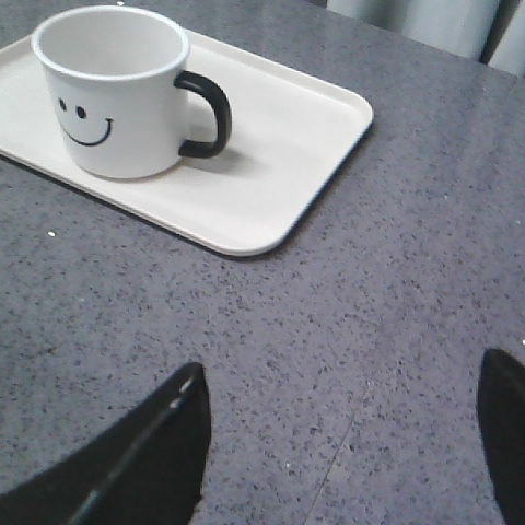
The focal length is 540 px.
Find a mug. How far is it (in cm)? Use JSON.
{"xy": [113, 59], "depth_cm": 40.3}
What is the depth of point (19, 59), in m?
0.466
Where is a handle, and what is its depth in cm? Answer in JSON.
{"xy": [187, 81], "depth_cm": 35.2}
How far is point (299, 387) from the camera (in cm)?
30.1
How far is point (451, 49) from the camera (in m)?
0.597
